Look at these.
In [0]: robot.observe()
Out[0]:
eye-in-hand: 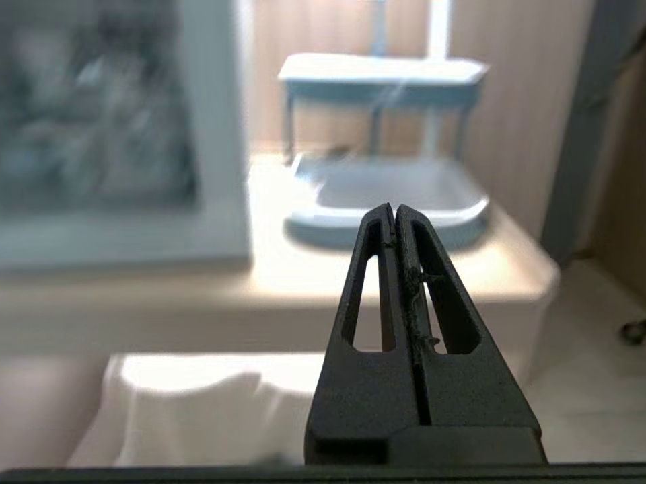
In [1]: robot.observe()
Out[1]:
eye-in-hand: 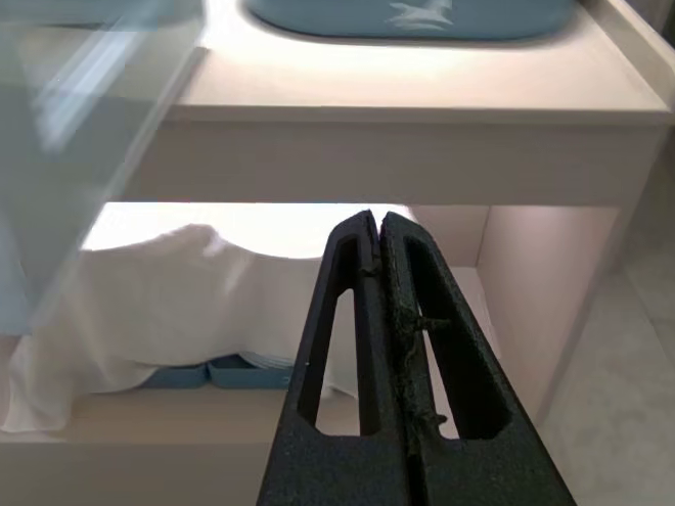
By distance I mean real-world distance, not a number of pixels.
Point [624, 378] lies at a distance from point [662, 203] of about 0.66 m.
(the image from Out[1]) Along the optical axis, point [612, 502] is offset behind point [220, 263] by 0.48 m.
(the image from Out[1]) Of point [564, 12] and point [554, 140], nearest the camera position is point [554, 140].
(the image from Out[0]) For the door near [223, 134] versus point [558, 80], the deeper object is point [558, 80].
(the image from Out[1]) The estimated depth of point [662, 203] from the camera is 1.88 m.
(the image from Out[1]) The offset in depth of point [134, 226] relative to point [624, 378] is -0.67 m.
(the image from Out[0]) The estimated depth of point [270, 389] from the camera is 0.76 m.
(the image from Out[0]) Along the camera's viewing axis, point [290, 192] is 0.72 m out.
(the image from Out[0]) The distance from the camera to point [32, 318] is 0.56 m.
